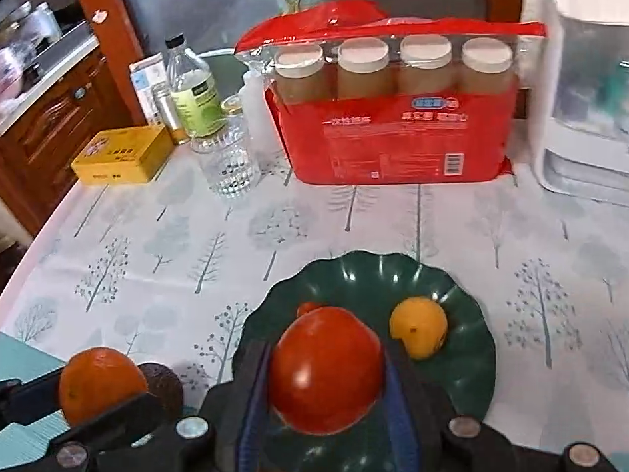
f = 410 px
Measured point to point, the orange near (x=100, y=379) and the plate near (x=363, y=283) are 31 centimeters apart.
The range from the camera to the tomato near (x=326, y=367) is 11 centimeters.
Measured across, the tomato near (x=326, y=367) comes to 3 centimeters.
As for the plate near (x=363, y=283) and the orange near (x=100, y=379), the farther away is the plate.
